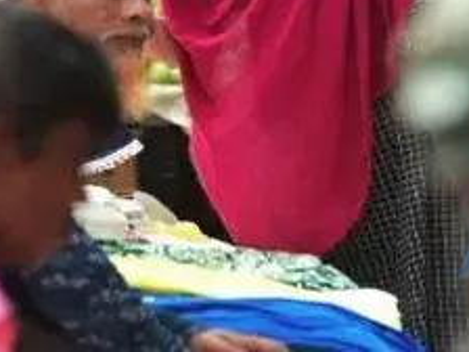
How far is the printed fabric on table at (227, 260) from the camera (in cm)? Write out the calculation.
Endpoints: (98, 241), (357, 286)
Actual span ~ 39.4 cm
Span in the image = sqrt((357 - 98)**2 + (286 - 241)**2) = 263 px
Focal length ~ 5240 px
Depth = focal length * actual span / span in the image = 5240 * 39.4 / 263 = 785.0 cm
